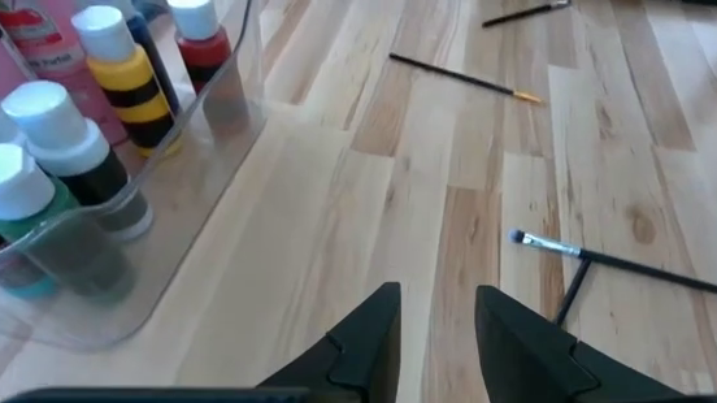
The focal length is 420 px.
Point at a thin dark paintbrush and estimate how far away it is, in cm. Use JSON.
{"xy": [396, 57], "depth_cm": 42.1}
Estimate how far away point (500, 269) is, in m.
0.29
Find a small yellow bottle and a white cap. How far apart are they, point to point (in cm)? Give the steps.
Small yellow bottle: pixel (117, 57), depth ≈ 25.1 cm
White cap: pixel (18, 183), depth ≈ 17.6 cm
Offset across the image ≈ 8.6 cm
Depth offset = 25.1 - 17.6 = 7.5 cm
Distance = sqrt(offset across the image^2 + depth offset^2) = sqrt(8.6^2 + 7.5^2) = 11.4 cm
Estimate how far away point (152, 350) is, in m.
0.24
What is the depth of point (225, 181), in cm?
31.1
